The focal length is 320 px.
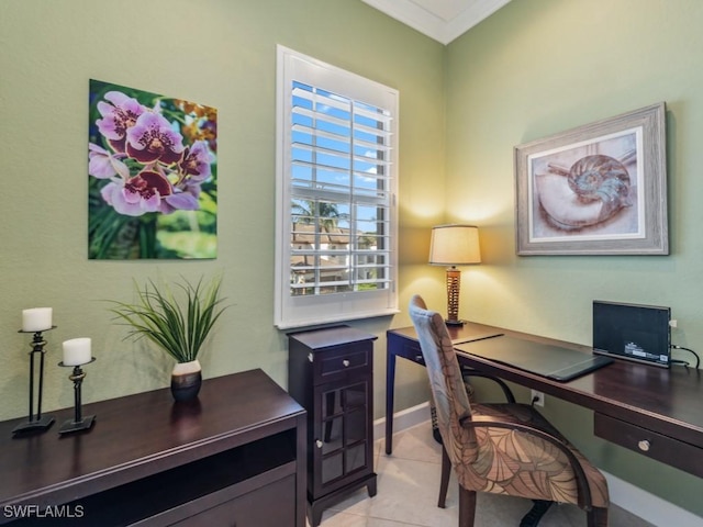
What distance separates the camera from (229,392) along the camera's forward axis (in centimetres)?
141

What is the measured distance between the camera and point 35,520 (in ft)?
3.15

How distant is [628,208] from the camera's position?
1.58 m

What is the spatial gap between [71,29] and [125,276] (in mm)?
1000

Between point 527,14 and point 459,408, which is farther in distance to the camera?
point 527,14

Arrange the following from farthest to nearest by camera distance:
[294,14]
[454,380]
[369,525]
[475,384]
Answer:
[475,384], [294,14], [369,525], [454,380]

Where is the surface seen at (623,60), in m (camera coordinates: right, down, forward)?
(1.36, -1.01, 1.61)

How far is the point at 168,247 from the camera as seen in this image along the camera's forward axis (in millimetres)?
1468

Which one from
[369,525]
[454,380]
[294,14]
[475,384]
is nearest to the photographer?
[454,380]

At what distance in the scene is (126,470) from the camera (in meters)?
0.92

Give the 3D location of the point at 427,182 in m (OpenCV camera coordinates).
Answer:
(0.58, -0.61, 2.44)

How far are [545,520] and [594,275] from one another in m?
1.24

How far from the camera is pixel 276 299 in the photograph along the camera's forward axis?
68.9 inches

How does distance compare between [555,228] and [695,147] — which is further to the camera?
[555,228]

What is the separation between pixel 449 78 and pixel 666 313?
2.08 m

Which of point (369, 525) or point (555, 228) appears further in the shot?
point (555, 228)

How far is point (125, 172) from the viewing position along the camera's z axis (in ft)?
4.50

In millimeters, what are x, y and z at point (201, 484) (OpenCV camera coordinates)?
(-516, 761, 1108)

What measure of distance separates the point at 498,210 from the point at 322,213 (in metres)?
1.21

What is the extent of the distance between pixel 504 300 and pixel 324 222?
51.4 inches

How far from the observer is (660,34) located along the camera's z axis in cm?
150

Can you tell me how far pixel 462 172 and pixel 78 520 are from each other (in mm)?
2629

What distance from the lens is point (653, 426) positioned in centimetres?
102
